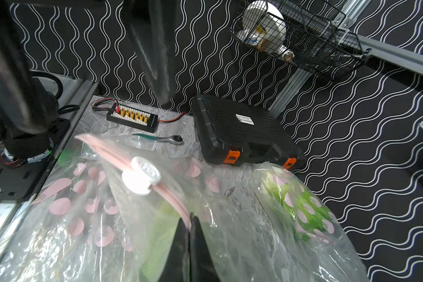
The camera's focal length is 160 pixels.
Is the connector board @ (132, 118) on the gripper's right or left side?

left

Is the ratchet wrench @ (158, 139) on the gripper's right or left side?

left

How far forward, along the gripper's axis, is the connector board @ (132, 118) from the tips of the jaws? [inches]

roughly 15.0 inches

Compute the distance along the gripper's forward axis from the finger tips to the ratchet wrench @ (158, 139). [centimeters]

roughly 35.0 centimeters

